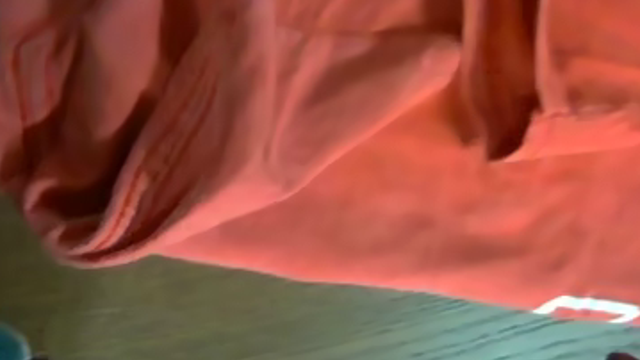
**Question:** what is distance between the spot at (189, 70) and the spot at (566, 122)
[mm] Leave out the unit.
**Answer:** 128

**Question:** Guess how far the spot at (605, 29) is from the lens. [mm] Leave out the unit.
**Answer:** 204

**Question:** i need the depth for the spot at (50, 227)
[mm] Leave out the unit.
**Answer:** 169

